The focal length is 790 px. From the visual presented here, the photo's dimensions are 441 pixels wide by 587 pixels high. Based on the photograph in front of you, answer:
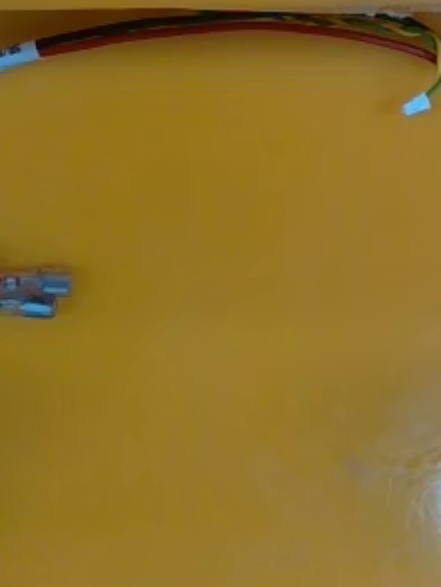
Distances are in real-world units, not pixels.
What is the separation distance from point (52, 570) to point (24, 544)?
0.012 m

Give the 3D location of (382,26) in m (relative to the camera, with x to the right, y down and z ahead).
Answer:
(0.037, -0.061, 0.177)

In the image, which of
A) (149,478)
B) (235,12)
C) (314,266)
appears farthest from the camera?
(149,478)

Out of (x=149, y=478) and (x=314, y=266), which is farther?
(x=149, y=478)

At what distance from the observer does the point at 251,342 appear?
0.689 feet

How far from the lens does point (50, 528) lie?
233 mm

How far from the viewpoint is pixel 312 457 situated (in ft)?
0.741

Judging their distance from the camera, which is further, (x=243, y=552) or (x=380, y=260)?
(x=243, y=552)

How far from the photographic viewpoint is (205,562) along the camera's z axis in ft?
0.788

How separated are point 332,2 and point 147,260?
10.1 centimetres

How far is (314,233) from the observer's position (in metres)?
0.198

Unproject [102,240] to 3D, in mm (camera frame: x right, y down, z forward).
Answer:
(-30, -13, 196)

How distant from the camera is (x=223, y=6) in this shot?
10.9 cm

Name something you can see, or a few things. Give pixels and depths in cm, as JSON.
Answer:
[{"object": "lone white plug", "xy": [418, 106], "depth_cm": 18.3}]

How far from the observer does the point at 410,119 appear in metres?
0.187

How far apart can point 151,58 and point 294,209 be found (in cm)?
5.1

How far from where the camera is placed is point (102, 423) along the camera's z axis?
0.219m

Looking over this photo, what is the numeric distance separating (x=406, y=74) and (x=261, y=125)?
36 mm
